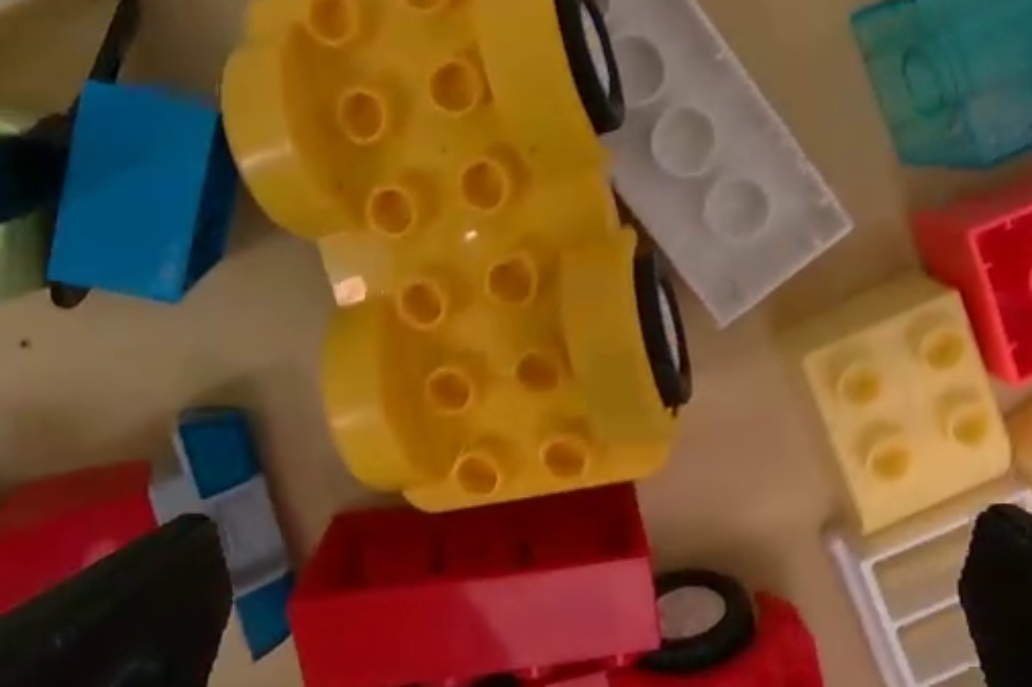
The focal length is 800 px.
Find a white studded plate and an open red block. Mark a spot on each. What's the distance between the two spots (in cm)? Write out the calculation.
White studded plate: pixel (684, 137), depth ≈ 15.2 cm
Open red block: pixel (474, 596), depth ≈ 14.1 cm
Difference across the image ≈ 9.2 cm
Depth difference = 15.2 - 14.1 = 1.1 cm
Straight-line distance = √(difference across the image² + depth difference²) = √(9.2² + 1.1²) = 9.3 cm
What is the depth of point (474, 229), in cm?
13.3
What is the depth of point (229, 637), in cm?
17.5
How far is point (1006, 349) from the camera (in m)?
0.15
